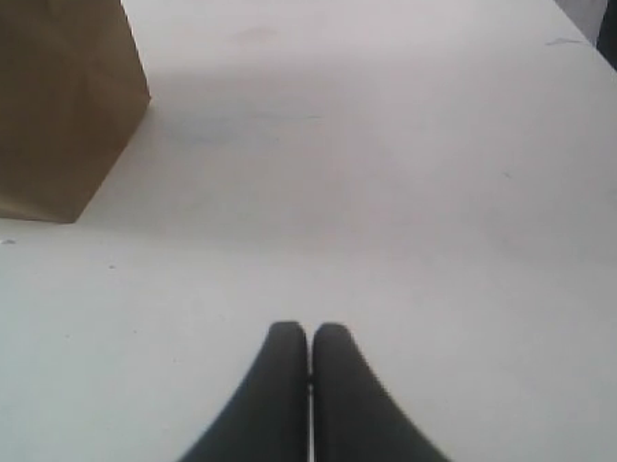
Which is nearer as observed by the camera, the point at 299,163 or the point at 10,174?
the point at 10,174

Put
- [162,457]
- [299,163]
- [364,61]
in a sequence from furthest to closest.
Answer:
[364,61], [299,163], [162,457]

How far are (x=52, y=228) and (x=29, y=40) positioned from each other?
0.339 ft

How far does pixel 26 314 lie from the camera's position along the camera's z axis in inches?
13.04

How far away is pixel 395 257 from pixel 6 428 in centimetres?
20.3

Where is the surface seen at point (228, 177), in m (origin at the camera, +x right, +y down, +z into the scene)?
(-0.051, -0.034, 0.424)

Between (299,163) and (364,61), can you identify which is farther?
(364,61)

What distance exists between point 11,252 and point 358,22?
0.386m

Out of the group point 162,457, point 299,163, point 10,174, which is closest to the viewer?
point 162,457

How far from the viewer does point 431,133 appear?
1.537 ft

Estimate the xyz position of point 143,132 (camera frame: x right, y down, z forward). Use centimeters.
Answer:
(-11.4, -6.8, 46.4)

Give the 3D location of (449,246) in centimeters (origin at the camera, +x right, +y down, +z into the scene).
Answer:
(7.8, 0.8, 37.6)

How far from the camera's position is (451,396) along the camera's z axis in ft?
0.978

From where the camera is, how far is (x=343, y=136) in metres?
0.463

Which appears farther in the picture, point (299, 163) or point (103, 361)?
point (299, 163)

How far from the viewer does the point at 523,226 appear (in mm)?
390

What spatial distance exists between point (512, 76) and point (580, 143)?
0.339 ft

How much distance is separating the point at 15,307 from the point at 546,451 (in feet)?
0.823

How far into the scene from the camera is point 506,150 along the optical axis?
1.486ft

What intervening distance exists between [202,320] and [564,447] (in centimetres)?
16.8

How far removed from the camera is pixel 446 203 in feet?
1.332

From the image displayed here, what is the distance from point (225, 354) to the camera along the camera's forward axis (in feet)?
1.029

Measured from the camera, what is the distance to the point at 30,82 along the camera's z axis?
35.7cm
